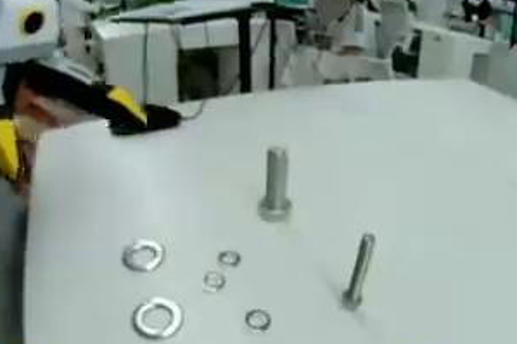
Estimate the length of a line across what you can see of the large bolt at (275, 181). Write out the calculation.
Real span ≈ 6.7 cm
Edge pixels: (275, 147), (275, 220)
Span in the image = 220 − 147 = 73 px
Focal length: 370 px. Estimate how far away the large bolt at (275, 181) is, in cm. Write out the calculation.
Depth = focal length × real span ÷ span in the image = 370 × 6.7 ÷ 73 = 34.0 cm
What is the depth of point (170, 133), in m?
0.529
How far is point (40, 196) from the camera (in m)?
0.395
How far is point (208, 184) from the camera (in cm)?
40.2
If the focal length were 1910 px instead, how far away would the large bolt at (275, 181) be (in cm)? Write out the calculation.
Depth = focal length × real span ÷ span in the image = 1910 × 6.7 ÷ 73 = 175.3 cm
